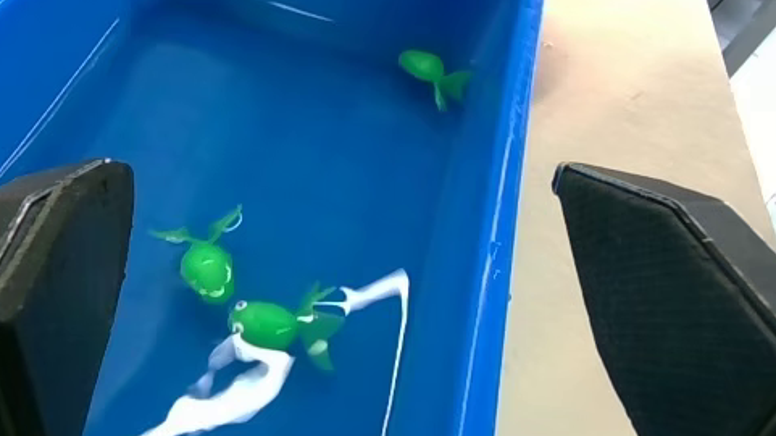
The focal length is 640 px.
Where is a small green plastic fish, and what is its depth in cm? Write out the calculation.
Location: (420, 65)
Opposite edges: (418, 50), (462, 99)
Apparent span = √((462 − 418)² + (99 − 50)²) = 66 px
True span ≈ 3.0 cm
Distance from the camera = focal length × true span ÷ apparent span = 640 × 3.0 ÷ 66 = 29.1 cm
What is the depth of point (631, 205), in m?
0.08
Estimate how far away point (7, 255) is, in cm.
6.3
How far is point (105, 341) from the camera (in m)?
0.09
